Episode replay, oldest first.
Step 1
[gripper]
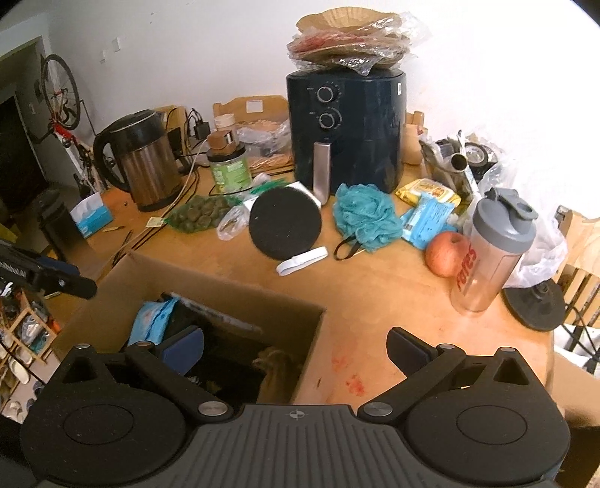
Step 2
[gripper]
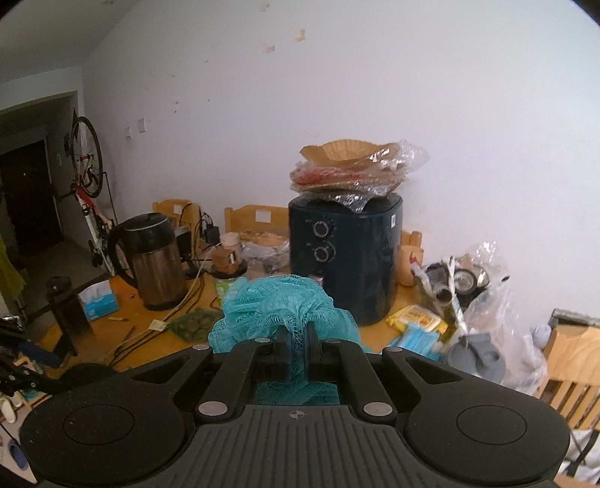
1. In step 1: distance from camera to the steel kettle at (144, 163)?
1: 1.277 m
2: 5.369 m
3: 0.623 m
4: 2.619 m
3
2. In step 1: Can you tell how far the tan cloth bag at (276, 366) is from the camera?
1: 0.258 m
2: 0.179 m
1
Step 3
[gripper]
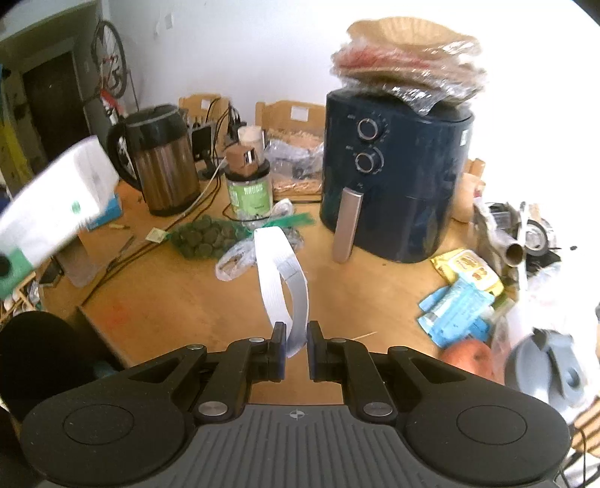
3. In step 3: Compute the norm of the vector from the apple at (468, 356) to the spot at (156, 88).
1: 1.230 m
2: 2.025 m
2
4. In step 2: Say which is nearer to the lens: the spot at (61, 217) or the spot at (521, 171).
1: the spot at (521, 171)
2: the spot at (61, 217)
1
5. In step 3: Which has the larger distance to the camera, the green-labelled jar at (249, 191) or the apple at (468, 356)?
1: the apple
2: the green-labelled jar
2
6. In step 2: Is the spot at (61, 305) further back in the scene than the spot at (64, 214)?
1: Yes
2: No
2
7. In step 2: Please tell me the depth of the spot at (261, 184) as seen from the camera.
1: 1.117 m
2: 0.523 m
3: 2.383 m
1
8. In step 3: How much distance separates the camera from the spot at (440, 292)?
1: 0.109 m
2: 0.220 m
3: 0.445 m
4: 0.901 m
3
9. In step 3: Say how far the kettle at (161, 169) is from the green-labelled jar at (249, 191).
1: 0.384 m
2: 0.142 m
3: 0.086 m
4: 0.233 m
4
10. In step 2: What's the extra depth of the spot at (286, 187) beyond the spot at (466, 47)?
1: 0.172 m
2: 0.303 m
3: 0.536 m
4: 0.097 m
3
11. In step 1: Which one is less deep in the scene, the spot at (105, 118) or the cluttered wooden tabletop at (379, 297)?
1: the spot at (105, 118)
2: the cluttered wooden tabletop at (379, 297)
2
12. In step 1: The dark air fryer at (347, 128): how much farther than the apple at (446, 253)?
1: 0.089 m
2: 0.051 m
1
